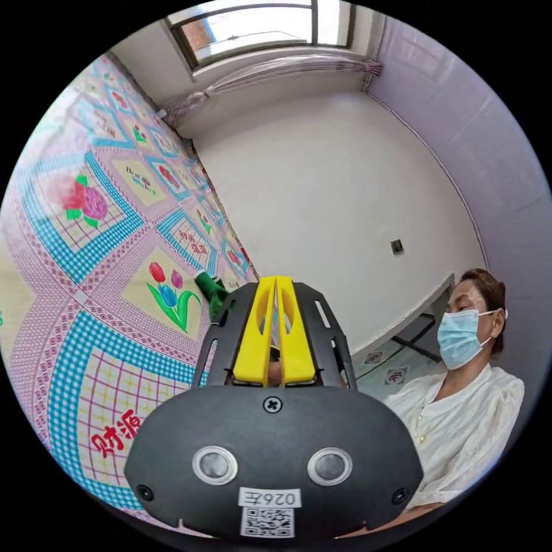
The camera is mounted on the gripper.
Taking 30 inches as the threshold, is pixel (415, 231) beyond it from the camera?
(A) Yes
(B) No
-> (A) Yes
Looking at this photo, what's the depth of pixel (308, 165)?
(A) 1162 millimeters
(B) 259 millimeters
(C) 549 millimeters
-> (A) 1162 millimeters
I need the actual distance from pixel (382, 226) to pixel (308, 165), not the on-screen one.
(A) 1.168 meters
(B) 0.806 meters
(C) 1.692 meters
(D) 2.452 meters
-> (B) 0.806 meters
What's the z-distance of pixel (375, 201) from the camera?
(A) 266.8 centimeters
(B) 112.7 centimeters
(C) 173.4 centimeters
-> (B) 112.7 centimeters
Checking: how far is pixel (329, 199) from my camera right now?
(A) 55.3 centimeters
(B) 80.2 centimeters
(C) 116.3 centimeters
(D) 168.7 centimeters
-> (C) 116.3 centimeters
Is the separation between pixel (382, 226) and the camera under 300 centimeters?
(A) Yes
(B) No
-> (A) Yes
